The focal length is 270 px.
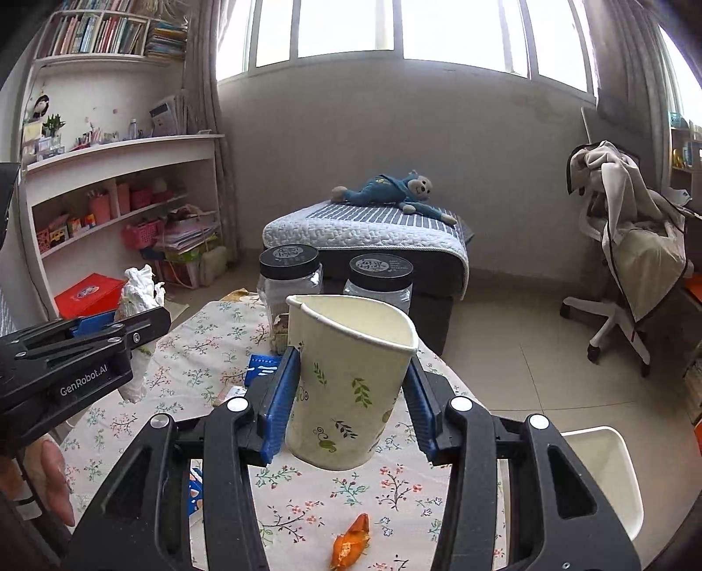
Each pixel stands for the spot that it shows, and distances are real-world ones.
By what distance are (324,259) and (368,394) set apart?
0.63m

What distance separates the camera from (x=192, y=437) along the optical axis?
0.06 metres

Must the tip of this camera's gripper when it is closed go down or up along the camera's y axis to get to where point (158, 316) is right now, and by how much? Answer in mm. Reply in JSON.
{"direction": "up", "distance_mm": 19}

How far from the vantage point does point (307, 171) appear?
3.966 feet

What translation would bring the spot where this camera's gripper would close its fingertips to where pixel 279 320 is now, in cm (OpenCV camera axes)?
(-11.3, 1.6, 28.1)

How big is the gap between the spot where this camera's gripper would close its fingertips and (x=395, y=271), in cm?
25.4

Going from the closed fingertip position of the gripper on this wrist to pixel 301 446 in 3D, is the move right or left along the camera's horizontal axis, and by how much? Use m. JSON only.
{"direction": "left", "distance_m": 0.026}

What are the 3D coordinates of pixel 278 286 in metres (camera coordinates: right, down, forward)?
(-0.104, -0.001, 0.378)

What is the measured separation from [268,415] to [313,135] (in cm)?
129.8

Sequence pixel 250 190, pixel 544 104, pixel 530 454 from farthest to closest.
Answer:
pixel 250 190 → pixel 544 104 → pixel 530 454

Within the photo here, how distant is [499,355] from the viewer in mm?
802

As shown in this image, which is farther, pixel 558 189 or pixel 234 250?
pixel 234 250

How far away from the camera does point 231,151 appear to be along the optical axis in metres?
1.23

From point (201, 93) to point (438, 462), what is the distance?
1.58 meters

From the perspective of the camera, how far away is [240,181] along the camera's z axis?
130.2cm

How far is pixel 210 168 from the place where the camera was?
116.8cm

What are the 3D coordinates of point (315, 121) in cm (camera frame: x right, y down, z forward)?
(-16.6, -77.3, 108.6)

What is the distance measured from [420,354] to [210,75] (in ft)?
4.91

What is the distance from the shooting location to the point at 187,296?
3.770 feet

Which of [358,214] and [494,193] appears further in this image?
[494,193]

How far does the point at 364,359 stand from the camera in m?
0.09

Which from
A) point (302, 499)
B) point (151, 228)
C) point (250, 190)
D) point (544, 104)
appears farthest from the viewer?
point (250, 190)

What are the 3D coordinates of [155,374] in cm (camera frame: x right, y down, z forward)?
(-34.3, 15.2, 36.7)

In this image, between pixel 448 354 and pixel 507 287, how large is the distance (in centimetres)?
64.5

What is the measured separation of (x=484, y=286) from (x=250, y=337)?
44.92 inches

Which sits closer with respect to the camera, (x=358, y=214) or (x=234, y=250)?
(x=358, y=214)

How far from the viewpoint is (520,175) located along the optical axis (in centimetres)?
97.6
